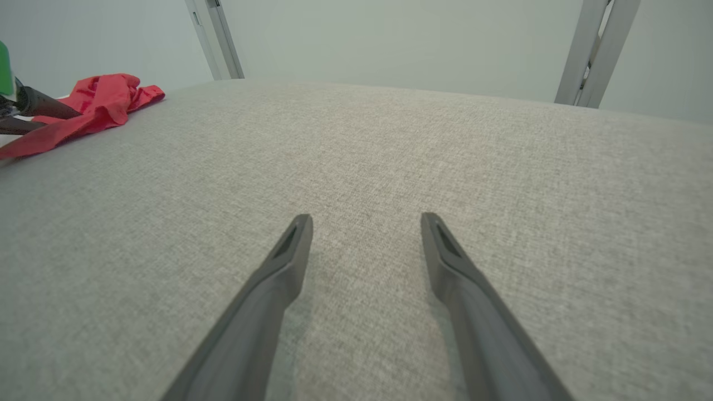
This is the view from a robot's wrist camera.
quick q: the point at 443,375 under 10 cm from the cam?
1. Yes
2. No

1. Yes

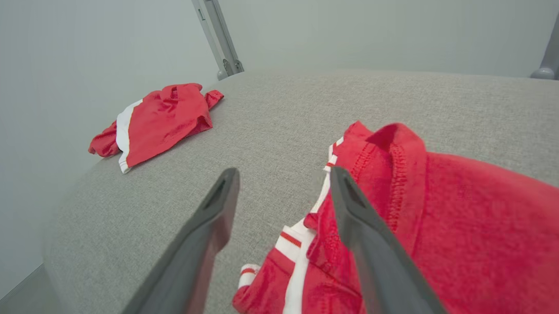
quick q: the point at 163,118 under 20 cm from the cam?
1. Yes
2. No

2. No

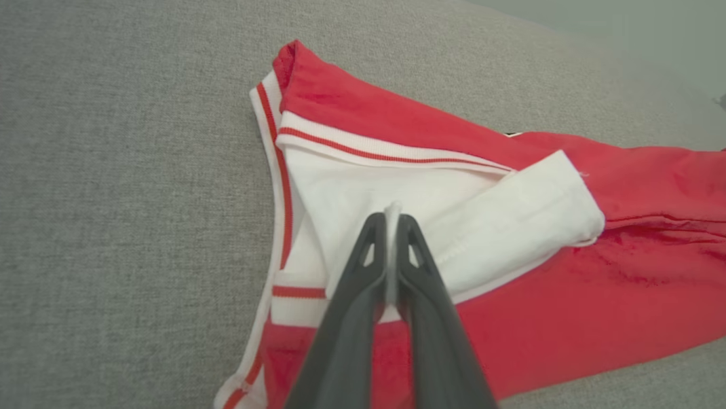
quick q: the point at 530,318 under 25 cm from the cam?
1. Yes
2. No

1. Yes

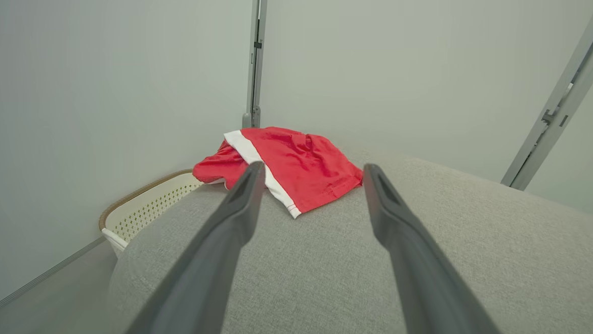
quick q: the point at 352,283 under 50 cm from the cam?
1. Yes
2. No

1. Yes

